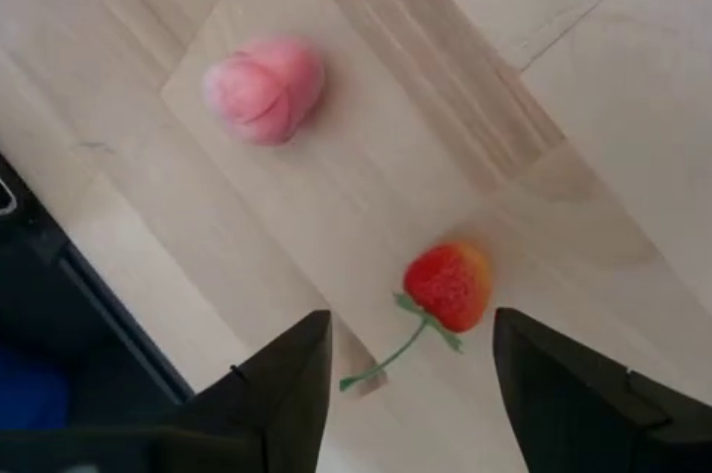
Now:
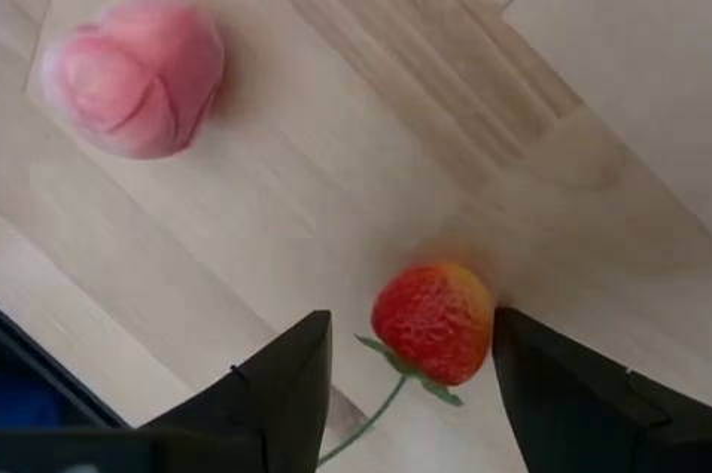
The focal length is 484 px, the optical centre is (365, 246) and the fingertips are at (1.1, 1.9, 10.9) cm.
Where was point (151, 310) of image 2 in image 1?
[222, 271]
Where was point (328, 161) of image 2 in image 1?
[384, 162]
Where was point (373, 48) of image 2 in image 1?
[428, 89]
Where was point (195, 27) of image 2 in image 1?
[311, 62]
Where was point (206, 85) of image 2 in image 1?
[310, 101]
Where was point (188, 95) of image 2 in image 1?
[299, 106]
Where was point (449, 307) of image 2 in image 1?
[461, 275]
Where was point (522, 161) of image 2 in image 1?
[522, 176]
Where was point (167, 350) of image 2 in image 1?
[229, 308]
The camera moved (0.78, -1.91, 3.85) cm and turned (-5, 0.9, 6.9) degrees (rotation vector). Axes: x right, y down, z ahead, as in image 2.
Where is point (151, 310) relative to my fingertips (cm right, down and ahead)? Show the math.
Same point in image 1: (222, 271)
Lens distortion: small
With the camera's turn undone = (222, 271) rotated by (5, -0.9, -6.9) degrees = (216, 246)
Shift in x = 216 - 151 = 65 px
Pixels from centre = 216 - 365 = -149 px
Depth = (focal length * move right - pixels from centre * move ahead) / shift = (484 * 0.78 - (-149) * 3.85) / 65 = (377.52 - (-573.65)) / 65 = 951.17 / 65 = 14.6 cm
Right of the camera = (x - centre x) * depth / focal length = (151 - 365) * 14.6 / 484 = -6.5 cm
Down from the camera = (y - centre y) * depth / focal length = (310 - 246) * 14.6 / 484 = 1.9 cm
From the fingertips = (right, down, depth) - fingertips = (-6.5, 1.9, 14.6) - (1.1, 1.9, 10.9) = (-7.6, 0.0, 3.7) cm
Between the fingers? no
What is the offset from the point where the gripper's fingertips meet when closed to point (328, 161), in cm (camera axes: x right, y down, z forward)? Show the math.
Same point in image 1: (384, 162)
Lens distortion: small
With the camera's turn undone = (384, 162) rotated by (5, -0.9, -6.9) degrees = (364, 117)
Shift in y = 117 - 161 = -44 px
Pixels from centre = 117 - 246 = -129 px
Depth = (focal length * move down - pixels from centre * move ahead) / shift = (484 * (-1.91) - (-129) * 3.85) / (-44) = (-924.44 - (-496.65)) / (-44) = -427.79 / (-44) = 9.7 cm
Right of the camera = (x - centre x) * depth / focal length = (328 - 365) * 9.7 / 484 = -0.7 cm
Down from the camera = (y - centre y) * depth / focal length = (161 - 246) * 9.7 / 484 = -1.7 cm
From the fingertips = (right, down, depth) - fingertips = (-0.7, -1.7, 9.7) - (1.1, 1.9, 10.9) = (-1.8, -3.6, -1.2) cm
Between the fingers? no
